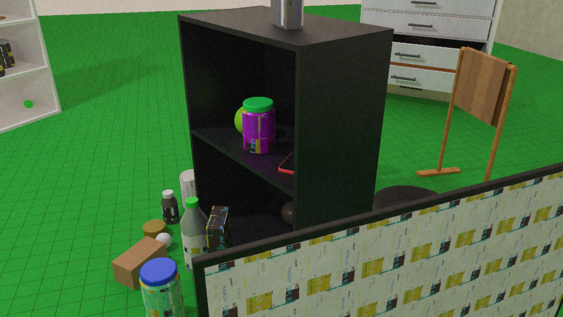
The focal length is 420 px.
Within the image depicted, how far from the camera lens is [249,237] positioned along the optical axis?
116.0cm

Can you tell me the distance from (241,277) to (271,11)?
0.62 m

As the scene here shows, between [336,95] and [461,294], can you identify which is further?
[336,95]

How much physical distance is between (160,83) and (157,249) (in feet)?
5.28

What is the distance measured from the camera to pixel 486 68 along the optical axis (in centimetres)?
119.1

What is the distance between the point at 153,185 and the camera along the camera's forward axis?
142.9cm

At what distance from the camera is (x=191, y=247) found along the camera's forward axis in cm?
100.9

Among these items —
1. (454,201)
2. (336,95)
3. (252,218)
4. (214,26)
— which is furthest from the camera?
(252,218)

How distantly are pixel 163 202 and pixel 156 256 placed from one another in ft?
0.66

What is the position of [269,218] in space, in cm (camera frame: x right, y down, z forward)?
(-3.6, 17.6, 124.0)

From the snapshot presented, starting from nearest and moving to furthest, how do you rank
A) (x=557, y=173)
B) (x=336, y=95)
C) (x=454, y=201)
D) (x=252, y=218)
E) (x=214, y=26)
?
(x=454, y=201) → (x=557, y=173) → (x=336, y=95) → (x=214, y=26) → (x=252, y=218)

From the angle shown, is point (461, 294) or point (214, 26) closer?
point (461, 294)

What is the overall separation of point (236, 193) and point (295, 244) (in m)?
0.90

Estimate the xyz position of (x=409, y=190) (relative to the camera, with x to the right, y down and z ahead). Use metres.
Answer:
(0.408, 0.101, 1.340)

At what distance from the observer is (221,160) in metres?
1.21

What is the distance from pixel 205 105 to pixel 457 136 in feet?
3.84

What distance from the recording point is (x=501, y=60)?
1137 millimetres

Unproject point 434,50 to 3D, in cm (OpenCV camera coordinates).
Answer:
(69.5, -48.9, 191.7)

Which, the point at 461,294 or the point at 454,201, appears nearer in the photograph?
the point at 454,201

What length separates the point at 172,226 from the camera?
1.22 meters

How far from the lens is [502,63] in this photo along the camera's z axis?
112.9 cm

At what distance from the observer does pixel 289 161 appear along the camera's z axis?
0.93m

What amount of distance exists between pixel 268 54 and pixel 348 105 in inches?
16.44
